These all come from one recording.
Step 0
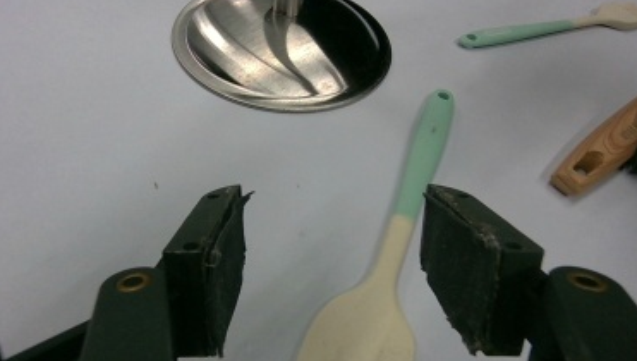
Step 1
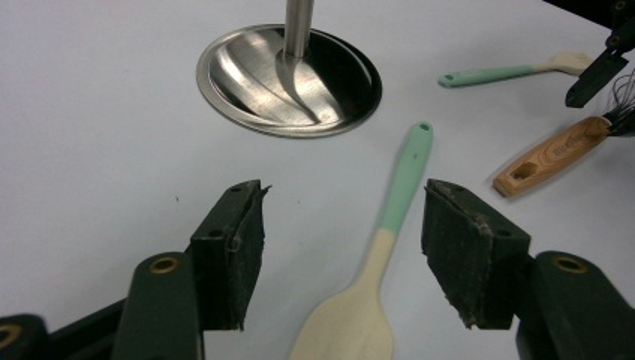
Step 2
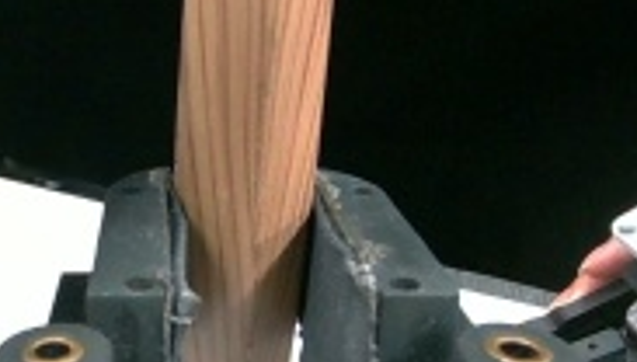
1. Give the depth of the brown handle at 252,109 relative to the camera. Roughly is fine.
87 mm
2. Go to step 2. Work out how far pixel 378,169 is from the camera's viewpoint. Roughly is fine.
1252 mm
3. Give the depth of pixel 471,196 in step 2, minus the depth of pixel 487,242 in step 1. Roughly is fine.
1156 mm
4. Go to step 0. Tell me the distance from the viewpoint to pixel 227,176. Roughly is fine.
175 mm
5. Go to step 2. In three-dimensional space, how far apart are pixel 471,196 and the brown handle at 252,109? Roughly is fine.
1162 mm
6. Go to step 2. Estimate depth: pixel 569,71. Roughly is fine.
1102 mm
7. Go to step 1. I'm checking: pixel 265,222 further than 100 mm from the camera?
Yep
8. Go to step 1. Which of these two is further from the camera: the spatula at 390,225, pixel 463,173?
Pixel 463,173
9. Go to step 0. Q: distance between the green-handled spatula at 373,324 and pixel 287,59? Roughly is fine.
159 mm
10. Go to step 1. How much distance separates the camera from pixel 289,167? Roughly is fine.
199 mm
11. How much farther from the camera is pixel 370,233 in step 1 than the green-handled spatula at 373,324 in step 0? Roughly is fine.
37 mm
